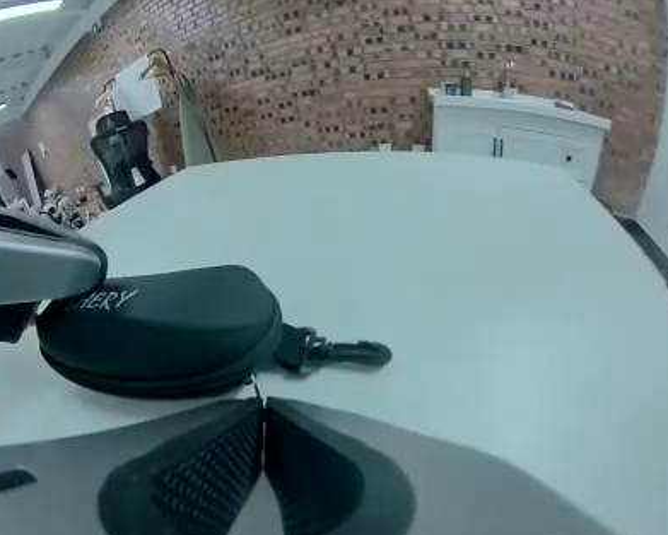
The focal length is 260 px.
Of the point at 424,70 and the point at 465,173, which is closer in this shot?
the point at 465,173

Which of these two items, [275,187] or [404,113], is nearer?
[275,187]

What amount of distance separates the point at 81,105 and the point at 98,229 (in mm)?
4057

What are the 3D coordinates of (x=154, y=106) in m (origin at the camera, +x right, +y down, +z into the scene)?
(-1.403, -1.388, 1.607)

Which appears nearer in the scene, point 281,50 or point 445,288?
point 445,288

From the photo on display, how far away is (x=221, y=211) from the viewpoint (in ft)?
1.081

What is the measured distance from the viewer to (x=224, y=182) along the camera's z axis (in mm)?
437

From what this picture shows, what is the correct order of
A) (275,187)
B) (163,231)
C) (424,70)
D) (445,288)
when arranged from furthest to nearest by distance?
(424,70) > (275,187) > (163,231) > (445,288)

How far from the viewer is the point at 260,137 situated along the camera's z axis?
6.827 feet

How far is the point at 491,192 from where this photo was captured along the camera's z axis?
306 mm

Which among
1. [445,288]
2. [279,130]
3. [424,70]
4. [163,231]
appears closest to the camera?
[445,288]

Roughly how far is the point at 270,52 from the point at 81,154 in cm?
365.6

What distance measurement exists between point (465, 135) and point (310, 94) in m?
1.155

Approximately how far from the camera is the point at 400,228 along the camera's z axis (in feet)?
0.837

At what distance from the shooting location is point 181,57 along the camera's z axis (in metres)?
1.693

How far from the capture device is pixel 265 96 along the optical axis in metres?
1.849

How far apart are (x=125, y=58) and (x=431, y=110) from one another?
2987 mm

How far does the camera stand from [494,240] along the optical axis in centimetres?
22.8

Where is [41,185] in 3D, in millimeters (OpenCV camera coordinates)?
(-6778, -2132, 3525)

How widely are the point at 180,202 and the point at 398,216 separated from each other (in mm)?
348

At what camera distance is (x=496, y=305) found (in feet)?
0.554

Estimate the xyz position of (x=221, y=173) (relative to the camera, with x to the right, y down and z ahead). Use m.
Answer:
(-0.226, -0.200, 0.484)

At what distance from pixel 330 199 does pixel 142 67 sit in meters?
2.395
